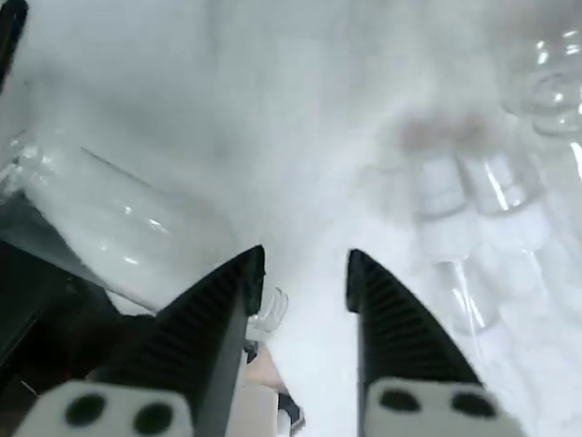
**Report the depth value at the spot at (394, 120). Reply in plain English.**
Its depth is about 15.3 cm.

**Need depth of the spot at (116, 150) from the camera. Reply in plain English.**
About 16.9 cm.

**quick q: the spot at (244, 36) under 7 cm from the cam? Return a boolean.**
False

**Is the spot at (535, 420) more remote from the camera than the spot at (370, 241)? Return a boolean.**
True

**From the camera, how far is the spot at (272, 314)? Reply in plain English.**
Roughly 20.1 cm.

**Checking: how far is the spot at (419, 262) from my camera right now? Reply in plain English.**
That's 18.2 cm.

